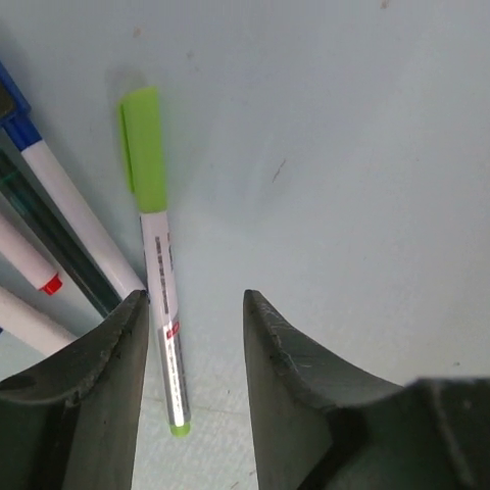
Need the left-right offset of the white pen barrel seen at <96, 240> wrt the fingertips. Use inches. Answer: That's 1.5 inches to the left.
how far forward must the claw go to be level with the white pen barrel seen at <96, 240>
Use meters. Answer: Something like 0.024 meters.
